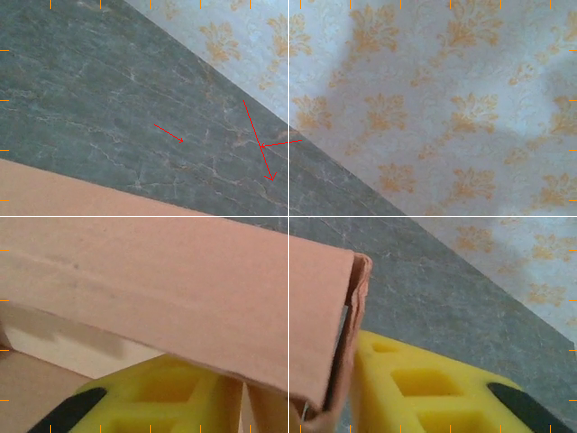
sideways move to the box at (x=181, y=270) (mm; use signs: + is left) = +21
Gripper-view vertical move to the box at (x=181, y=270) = up
